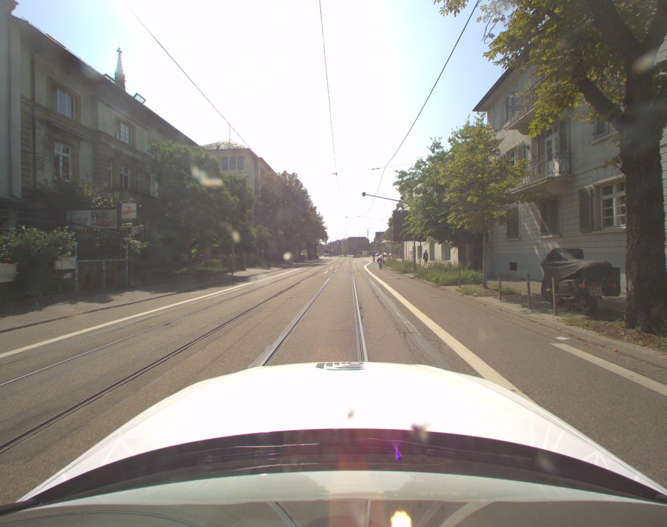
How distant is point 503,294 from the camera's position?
10.2 m

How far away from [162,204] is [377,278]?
14890 mm

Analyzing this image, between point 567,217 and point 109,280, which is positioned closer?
point 567,217

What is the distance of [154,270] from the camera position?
55.0 ft

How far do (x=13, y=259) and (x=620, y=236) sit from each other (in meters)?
20.0

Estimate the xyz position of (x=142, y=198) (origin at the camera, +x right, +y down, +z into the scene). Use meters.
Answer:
(-15.22, -5.15, 23.37)

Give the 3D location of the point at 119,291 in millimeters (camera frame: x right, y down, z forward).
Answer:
(-9906, 1264, 13758)

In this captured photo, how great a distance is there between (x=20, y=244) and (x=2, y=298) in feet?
5.63

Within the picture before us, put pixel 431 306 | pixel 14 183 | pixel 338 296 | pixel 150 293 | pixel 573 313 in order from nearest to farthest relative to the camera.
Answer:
pixel 573 313 → pixel 431 306 → pixel 338 296 → pixel 150 293 → pixel 14 183

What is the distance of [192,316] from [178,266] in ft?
41.9

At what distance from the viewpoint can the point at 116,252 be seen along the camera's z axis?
14523 millimetres

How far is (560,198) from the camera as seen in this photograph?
12447mm

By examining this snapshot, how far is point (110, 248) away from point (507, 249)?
69.8ft

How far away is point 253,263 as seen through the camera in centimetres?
3675

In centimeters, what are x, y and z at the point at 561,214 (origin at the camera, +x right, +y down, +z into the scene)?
(984, -208, 1245)

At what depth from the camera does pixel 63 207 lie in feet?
56.6

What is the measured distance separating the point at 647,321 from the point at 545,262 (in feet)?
10.1

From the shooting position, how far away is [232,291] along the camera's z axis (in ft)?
43.0

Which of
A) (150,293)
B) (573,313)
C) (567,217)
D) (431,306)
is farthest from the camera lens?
(150,293)

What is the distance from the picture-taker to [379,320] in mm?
6808

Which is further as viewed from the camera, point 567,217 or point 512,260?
point 512,260

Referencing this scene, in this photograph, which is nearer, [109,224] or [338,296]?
[338,296]

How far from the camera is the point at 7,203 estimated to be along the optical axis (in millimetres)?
13732
